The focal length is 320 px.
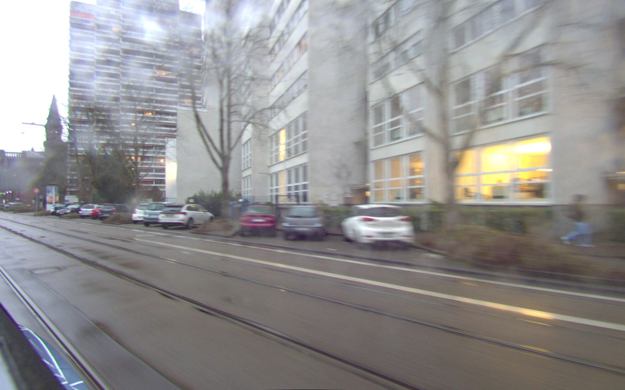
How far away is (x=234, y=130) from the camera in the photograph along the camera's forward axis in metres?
39.2

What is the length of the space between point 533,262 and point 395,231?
3856 mm

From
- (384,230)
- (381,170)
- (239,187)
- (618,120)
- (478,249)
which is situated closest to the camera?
(478,249)

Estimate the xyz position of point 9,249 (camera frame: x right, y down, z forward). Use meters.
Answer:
(-9.94, 1.82, 10.85)

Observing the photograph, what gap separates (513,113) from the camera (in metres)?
14.9

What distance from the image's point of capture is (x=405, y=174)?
23.7m

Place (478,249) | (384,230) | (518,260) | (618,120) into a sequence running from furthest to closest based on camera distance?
(618,120), (384,230), (478,249), (518,260)

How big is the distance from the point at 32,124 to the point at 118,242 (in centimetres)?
2725

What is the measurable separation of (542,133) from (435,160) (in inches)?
199

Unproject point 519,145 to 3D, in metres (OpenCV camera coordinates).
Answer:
(9.61, -2.14, 14.71)

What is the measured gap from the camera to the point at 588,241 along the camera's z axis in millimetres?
10639

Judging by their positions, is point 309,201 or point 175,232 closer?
point 175,232

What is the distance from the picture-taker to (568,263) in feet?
21.3

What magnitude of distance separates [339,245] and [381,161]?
10706mm

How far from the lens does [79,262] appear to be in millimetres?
8412

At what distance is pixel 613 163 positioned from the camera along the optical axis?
14.5m

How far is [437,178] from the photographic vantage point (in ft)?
58.2

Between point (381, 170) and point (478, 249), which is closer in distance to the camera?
point (478, 249)

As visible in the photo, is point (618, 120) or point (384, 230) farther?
point (618, 120)

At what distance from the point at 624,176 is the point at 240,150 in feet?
110

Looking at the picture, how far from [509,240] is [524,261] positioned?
34.9 inches

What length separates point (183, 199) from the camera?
36.7 m

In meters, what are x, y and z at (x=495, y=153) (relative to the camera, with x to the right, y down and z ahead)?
(10.89, -2.30, 18.81)
